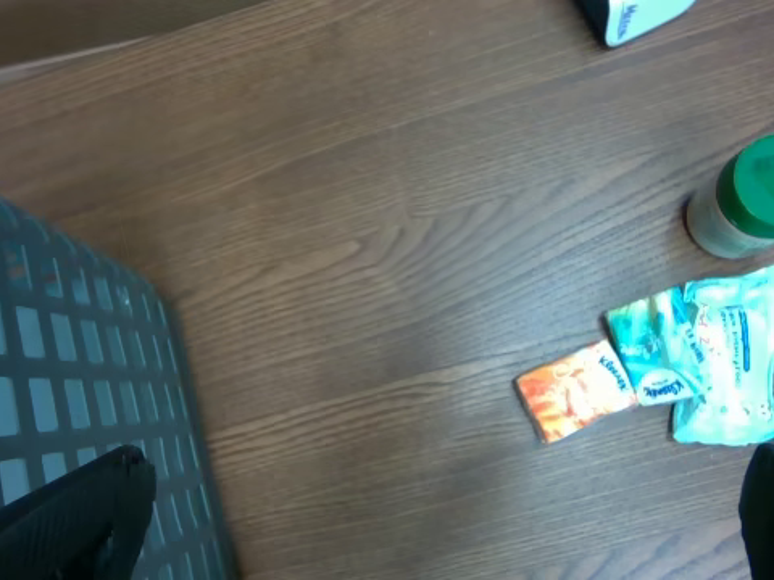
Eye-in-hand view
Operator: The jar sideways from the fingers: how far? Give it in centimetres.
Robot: 21.8 cm to the right.
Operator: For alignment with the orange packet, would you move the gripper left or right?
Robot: Right.
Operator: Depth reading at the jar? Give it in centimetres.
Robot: ~33.2 cm.
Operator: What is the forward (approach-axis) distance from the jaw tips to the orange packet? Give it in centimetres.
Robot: ~23.5 cm.
